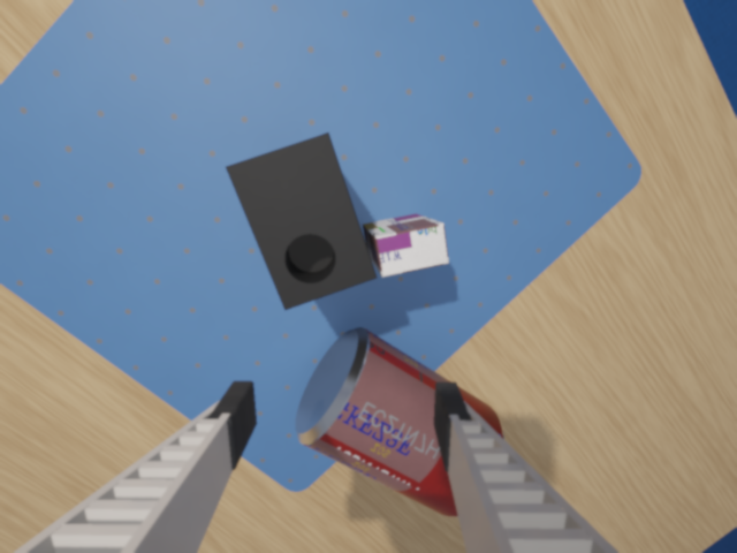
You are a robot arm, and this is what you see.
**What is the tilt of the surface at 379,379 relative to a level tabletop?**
45 degrees

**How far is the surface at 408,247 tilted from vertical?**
90 degrees

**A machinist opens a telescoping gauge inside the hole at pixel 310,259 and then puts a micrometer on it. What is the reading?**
1 inch

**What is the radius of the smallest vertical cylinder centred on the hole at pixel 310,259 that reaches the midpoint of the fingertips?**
2 inches

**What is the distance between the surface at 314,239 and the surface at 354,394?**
3 inches

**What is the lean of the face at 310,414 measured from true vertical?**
0 degrees

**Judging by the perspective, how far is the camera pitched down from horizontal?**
74 degrees

